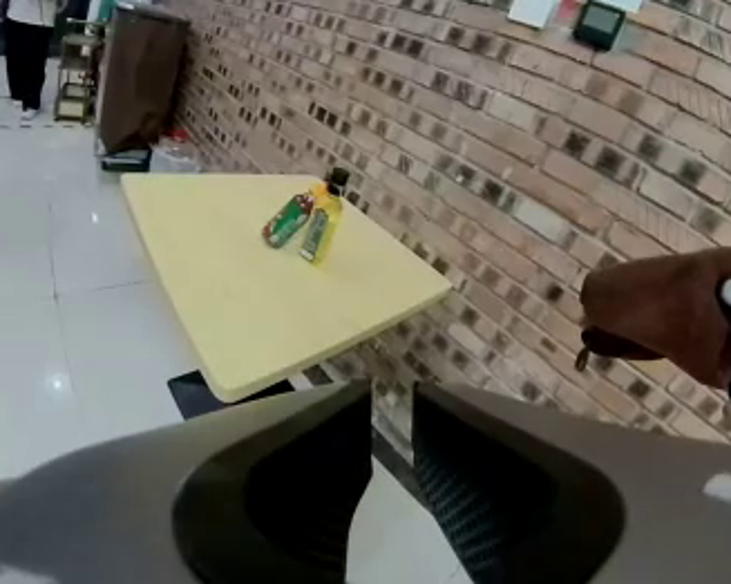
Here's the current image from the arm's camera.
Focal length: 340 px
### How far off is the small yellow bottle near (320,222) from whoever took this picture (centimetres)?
Its depth is about 65.0 cm.

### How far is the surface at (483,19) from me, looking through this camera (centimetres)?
Roughly 60.1 cm.

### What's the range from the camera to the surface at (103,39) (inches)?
78.2 in or so.

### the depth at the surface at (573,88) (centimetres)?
Close to 53.5 cm.

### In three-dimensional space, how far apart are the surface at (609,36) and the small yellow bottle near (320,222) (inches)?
About 27.5 in, straight-line.

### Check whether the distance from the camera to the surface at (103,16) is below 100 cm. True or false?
false

